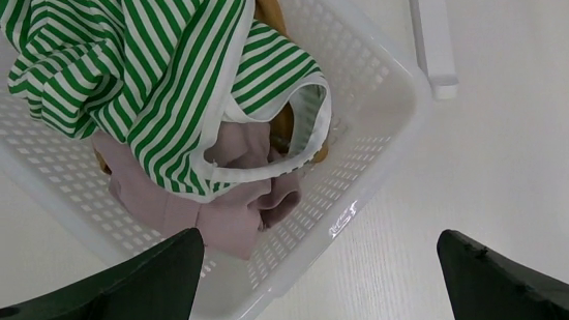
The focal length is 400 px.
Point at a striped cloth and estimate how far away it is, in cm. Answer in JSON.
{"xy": [140, 44], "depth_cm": 25.5}
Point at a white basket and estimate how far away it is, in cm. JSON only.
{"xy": [382, 95], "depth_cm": 35.0}
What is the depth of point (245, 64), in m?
0.296
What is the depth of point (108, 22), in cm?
26.6
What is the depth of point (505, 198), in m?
0.421
